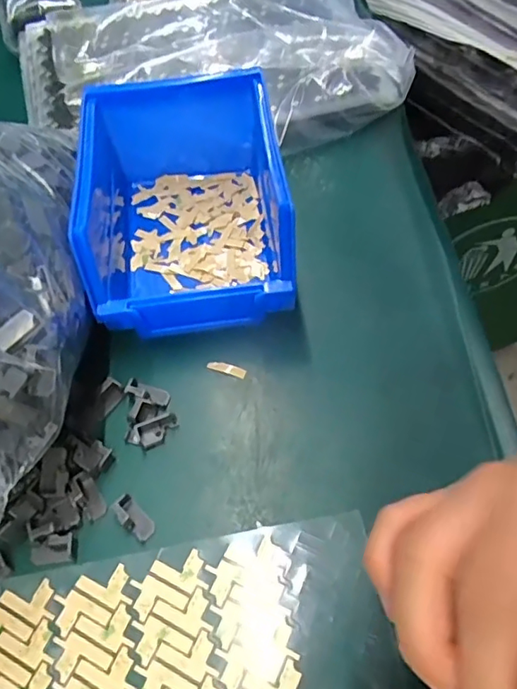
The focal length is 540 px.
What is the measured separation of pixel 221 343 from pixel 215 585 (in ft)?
0.40

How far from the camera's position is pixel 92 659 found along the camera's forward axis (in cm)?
22.6

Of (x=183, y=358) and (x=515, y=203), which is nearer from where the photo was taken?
(x=183, y=358)

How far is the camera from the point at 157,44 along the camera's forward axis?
0.43 m

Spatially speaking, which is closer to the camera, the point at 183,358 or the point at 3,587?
the point at 3,587

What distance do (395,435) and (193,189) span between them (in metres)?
0.21

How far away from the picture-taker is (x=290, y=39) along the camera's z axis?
1.351ft

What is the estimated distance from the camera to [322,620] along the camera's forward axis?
0.753ft

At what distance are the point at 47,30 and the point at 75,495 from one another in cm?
38.2

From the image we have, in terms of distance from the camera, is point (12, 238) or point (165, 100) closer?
point (12, 238)

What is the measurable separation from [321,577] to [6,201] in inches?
8.42

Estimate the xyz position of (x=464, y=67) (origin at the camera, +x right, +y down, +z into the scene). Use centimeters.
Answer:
(21.0, -28.2, 55.4)

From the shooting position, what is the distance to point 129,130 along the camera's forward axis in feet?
1.10

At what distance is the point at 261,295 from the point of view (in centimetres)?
27.7

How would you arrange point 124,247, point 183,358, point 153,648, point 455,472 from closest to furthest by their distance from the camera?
point 153,648 → point 455,472 → point 183,358 → point 124,247

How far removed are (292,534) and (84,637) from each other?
98 millimetres

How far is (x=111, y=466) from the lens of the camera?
0.27 metres

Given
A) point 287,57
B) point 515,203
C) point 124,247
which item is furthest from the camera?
point 515,203

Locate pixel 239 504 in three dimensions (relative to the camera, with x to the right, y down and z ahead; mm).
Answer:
(-9, 75, 256)

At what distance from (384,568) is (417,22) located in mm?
569

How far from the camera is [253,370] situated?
0.962 feet

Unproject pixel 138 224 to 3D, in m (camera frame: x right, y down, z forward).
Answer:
(-0.077, -0.077, 0.348)

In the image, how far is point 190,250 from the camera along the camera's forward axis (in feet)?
1.09
